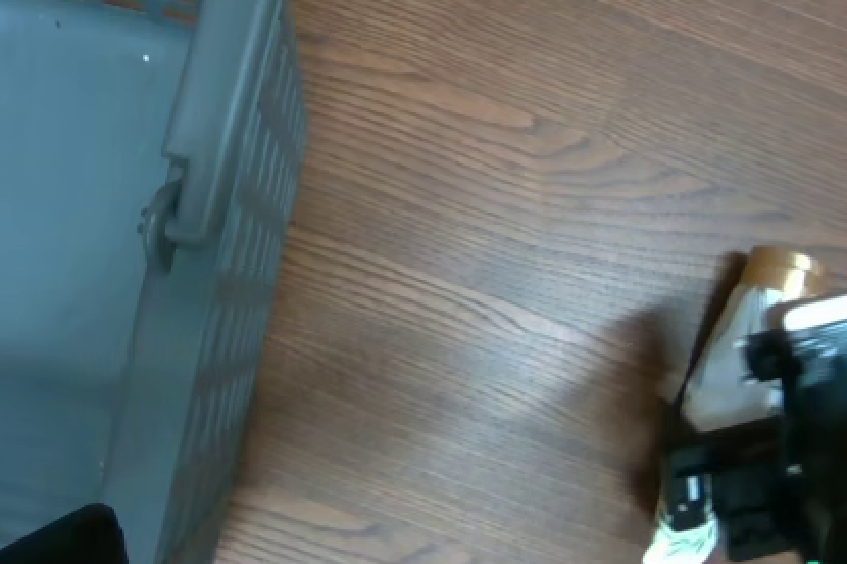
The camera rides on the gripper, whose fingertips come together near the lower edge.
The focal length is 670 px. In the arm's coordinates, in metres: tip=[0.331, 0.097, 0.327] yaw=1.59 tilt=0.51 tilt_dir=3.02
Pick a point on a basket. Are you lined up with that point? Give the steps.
Basket: pixel (58, 105)
Where the gripper would land: (416, 383)
Gap right in the image ≈ -0.224 m
Gap up in the image ≈ 0.169 m
Image right, in the arm's axes = (cos(yaw), sin(yaw)) = (cos(1.59), sin(1.59)) = (-0.019, 1.000)
Image up, in the arm's axes = (-sin(yaw), cos(yaw)) = (-1.000, -0.019)
Move = gap right * image right + gap up * image up = -0.224 * (-0.019, 1.000) + 0.169 * (-1.000, -0.019) = (-0.165, -0.227) m
Goal = tip + move = (0.331, 0.097) + (-0.165, -0.227) = (0.166, -0.130) m
Distance to move = sqrt((-0.165)^2 + (-0.227)^2) = 0.281 m
Lined up (within 0.02 m)? 0.281 >= 0.02, so no
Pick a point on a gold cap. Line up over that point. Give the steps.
Gold cap: pixel (782, 272)
Where the gripper would land: (416, 383)
Gap right in the image ≈ 0.226 m
Gap up in the image ≈ 0.074 m
Image right, in the arm's axes = (cos(yaw), sin(yaw)) = (cos(1.59), sin(1.59)) = (-0.019, 1.000)
Image up, in the arm's axes = (-sin(yaw), cos(yaw)) = (-1.000, -0.019)
Move = gap right * image right + gap up * image up = 0.226 * (-0.019, 1.000) + 0.074 * (-1.000, -0.019) = (-0.078, 0.225) m
Goal = tip + move = (0.331, 0.097) + (-0.078, 0.225) = (0.253, 0.322) m
Distance to move = sqrt((-0.078)^2 + 0.225^2) = 0.238 m
Already lined up (within 0.02 m)? 0.238 >= 0.02, so no
